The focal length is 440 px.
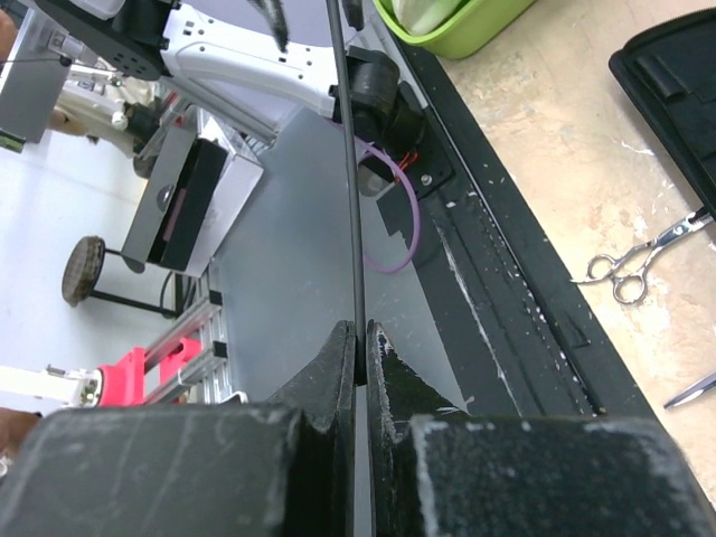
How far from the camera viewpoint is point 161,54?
47.5 centimetres

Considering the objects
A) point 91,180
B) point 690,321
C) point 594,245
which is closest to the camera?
point 690,321

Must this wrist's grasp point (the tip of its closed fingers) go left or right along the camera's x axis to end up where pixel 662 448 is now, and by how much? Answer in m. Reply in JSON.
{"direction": "right", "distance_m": 0.023}

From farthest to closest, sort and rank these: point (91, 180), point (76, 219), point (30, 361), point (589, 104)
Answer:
1. point (91, 180)
2. point (76, 219)
3. point (30, 361)
4. point (589, 104)

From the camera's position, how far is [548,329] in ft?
1.380

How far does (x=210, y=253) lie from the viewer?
878 mm

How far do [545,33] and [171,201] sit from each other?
24.31 inches

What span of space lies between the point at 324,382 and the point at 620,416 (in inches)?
2.51

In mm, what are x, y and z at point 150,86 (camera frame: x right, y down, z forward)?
(-765, -667, 1540)

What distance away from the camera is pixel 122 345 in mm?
2197

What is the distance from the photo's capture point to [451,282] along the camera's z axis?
1.645ft

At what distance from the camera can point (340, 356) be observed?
0.106 meters

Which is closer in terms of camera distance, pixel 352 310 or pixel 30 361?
pixel 352 310

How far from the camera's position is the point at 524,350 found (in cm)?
42.9

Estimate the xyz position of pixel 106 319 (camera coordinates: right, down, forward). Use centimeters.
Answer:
(-131.9, 22.3, 221.2)

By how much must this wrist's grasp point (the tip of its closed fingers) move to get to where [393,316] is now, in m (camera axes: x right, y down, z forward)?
(0.034, 0.032, 0.396)

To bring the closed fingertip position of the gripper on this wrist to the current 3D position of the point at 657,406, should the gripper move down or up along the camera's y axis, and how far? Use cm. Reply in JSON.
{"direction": "down", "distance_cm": 8.8}

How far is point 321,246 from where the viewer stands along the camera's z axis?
26.54 inches

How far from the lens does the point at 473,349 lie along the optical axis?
462 millimetres

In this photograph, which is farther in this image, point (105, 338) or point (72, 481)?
point (105, 338)

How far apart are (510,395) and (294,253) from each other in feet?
1.368

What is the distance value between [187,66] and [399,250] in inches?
12.85

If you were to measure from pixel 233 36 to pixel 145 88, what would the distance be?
4.187ft

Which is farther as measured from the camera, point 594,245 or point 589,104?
point 589,104

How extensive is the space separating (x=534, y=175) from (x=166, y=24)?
434 millimetres

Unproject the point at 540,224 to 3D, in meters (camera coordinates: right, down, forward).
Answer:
(0.181, -0.053, 0.456)

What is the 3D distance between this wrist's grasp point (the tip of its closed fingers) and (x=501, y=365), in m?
0.328
